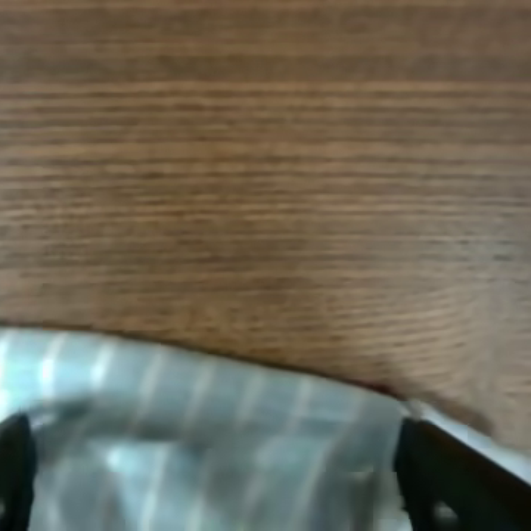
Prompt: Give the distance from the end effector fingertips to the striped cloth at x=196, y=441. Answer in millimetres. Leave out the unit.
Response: 11

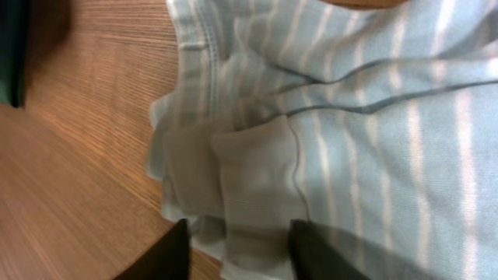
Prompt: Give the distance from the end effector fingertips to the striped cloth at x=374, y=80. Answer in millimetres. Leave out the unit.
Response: 68

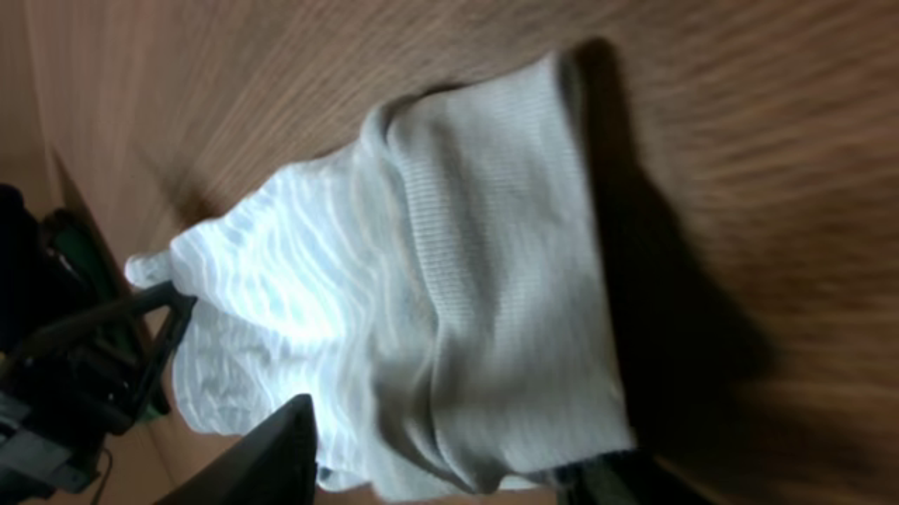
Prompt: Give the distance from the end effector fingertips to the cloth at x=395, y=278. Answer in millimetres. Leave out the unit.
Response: 33

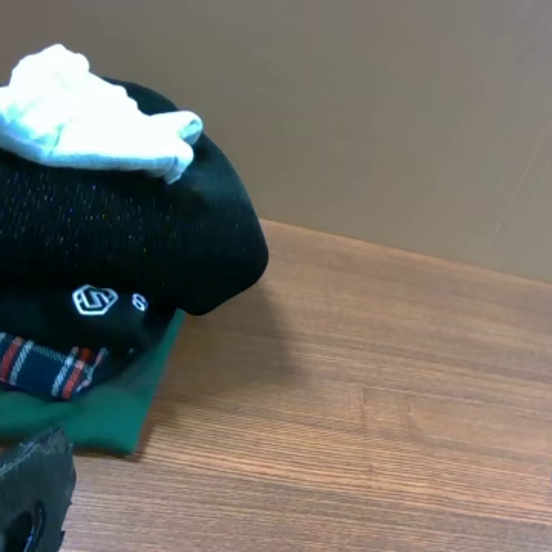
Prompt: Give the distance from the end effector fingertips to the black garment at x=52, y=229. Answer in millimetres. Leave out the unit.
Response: 215

